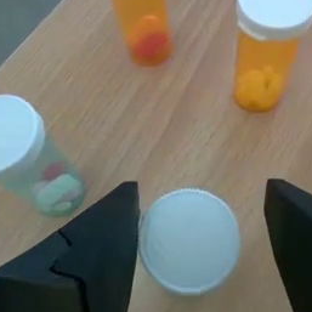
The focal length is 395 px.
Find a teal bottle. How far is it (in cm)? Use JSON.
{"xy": [188, 243], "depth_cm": 9.9}
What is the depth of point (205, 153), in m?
0.17
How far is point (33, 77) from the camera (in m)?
0.20
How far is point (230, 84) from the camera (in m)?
0.19
